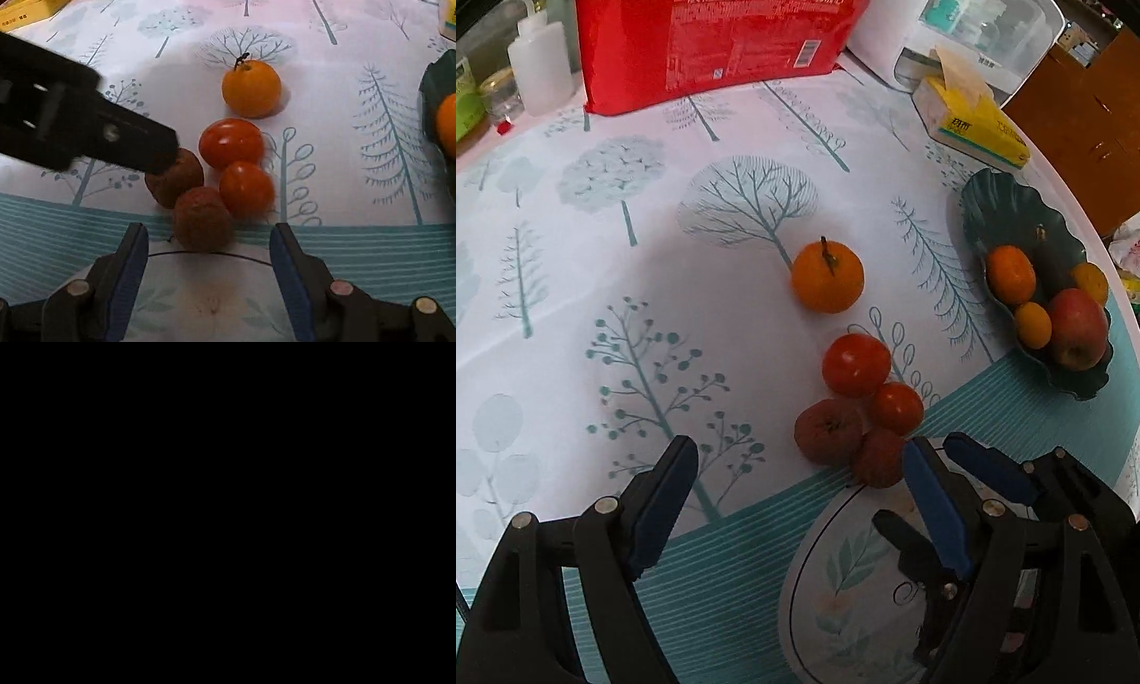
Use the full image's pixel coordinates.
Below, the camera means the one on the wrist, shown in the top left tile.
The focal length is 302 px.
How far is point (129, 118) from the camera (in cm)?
9.3
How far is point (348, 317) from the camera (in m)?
0.063
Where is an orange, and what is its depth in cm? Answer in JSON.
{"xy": [251, 87], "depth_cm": 18.3}
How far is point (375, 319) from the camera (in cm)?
6.1
